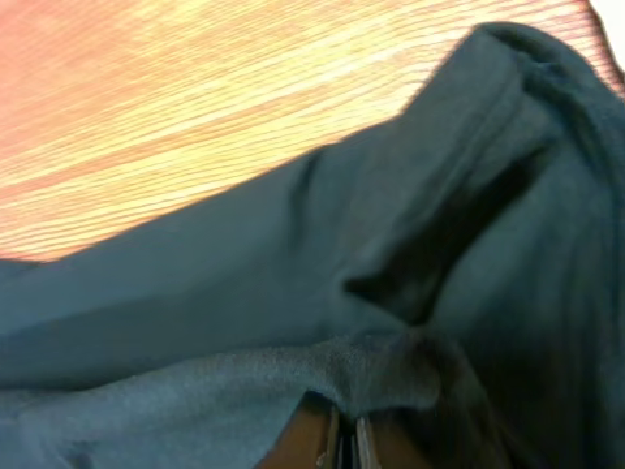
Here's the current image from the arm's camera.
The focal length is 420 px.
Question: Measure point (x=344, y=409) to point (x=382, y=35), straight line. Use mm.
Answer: 196mm

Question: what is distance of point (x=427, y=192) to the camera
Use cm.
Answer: 16.4cm

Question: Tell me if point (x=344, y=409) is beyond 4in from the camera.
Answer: No

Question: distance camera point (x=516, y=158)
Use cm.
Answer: 16.1cm

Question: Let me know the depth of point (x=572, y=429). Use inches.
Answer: 5.5in

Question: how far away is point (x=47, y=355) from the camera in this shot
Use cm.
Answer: 25.6cm

